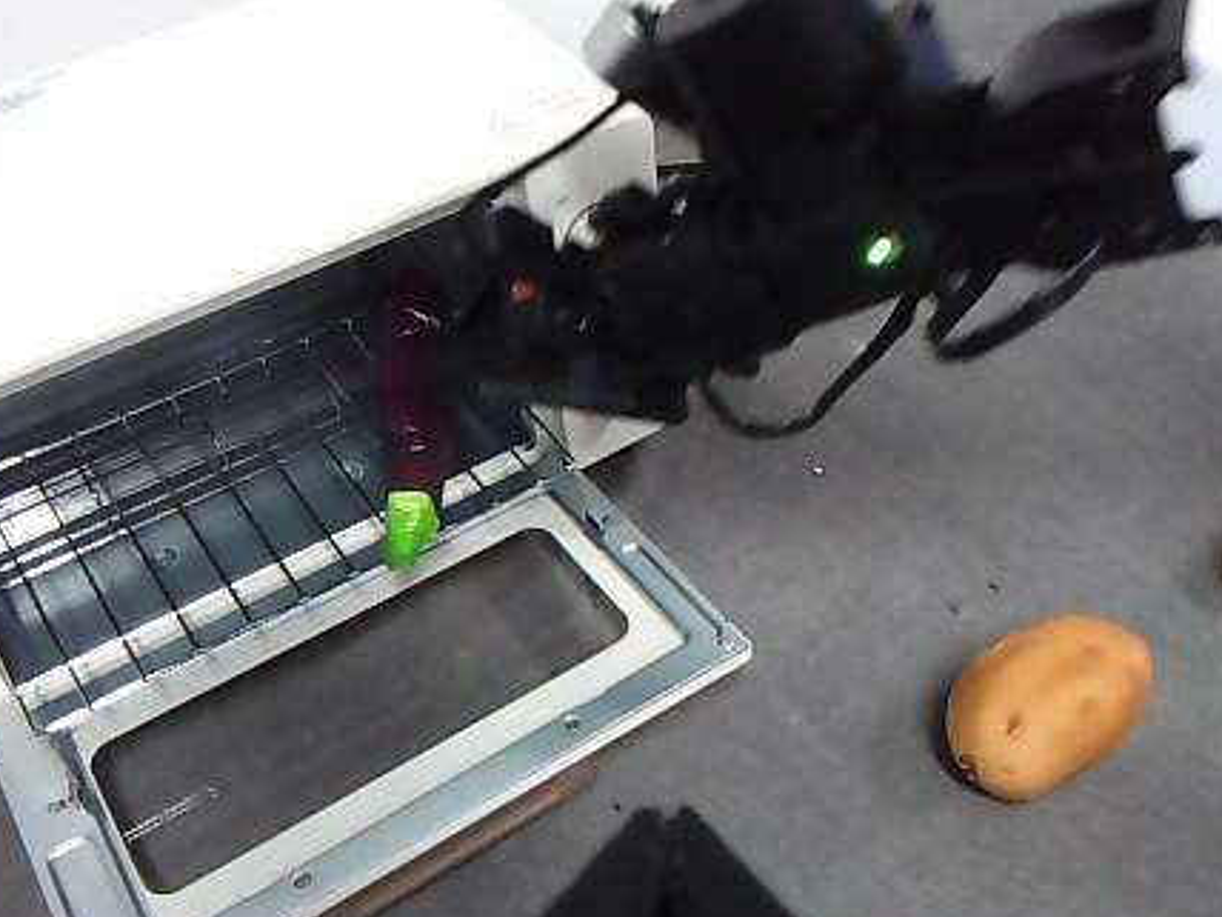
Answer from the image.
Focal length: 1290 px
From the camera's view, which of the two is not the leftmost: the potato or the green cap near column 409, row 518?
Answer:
The potato.
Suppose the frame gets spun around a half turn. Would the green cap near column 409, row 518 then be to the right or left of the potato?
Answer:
Right.
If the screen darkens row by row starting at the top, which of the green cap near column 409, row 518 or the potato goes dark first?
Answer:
The green cap.
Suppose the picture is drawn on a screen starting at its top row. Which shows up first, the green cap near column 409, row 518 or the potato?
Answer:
The green cap.
